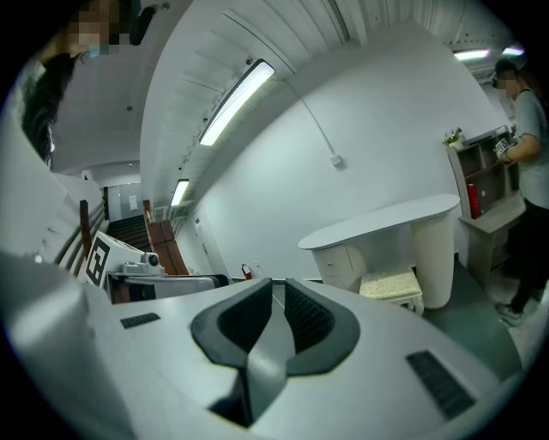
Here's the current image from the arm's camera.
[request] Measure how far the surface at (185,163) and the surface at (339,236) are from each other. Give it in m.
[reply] 2.64
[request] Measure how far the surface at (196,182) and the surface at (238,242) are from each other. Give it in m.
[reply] 1.79
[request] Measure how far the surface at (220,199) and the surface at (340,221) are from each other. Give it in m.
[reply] 2.06
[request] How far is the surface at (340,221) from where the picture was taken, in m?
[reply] 1.20
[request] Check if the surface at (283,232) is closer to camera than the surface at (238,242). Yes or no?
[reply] yes
